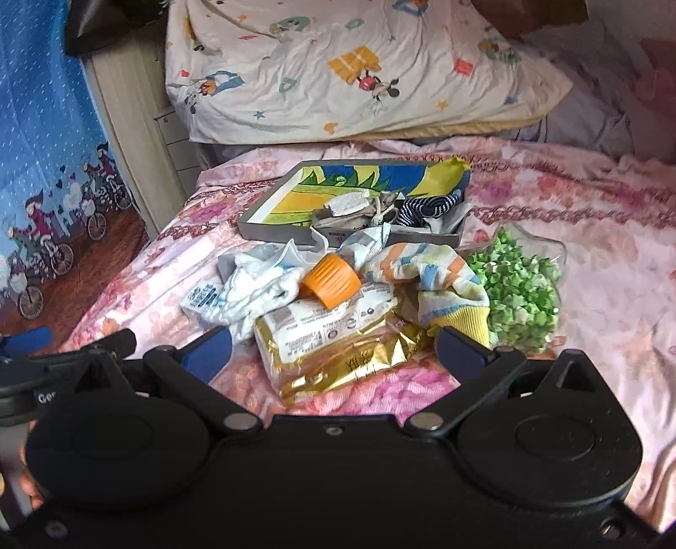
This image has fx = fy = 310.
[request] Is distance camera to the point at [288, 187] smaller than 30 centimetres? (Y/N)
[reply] N
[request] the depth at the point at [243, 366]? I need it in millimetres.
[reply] Close to 316 millimetres.
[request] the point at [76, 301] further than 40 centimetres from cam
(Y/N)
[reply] Y
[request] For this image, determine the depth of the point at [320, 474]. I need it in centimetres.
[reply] About 4.5 centimetres.
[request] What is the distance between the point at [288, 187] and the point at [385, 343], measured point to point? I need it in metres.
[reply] That's roughly 0.456 metres.
